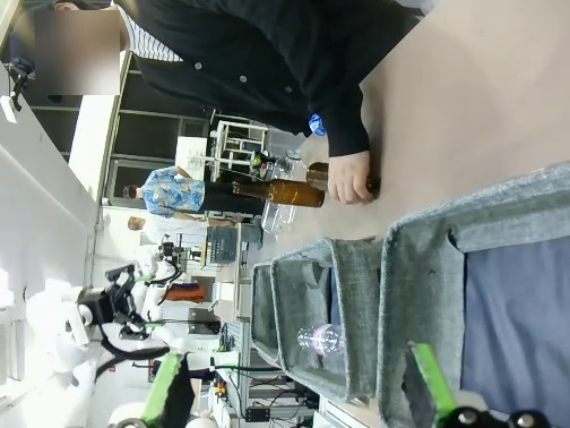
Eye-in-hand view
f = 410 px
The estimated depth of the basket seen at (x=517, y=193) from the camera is 259 mm.
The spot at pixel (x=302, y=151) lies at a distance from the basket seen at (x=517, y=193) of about 822 mm.
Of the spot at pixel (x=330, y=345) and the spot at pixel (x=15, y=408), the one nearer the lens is the spot at pixel (x=330, y=345).
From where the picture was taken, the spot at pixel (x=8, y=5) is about 3750 mm away.
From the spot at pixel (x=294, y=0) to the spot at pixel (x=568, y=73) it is 456 mm.
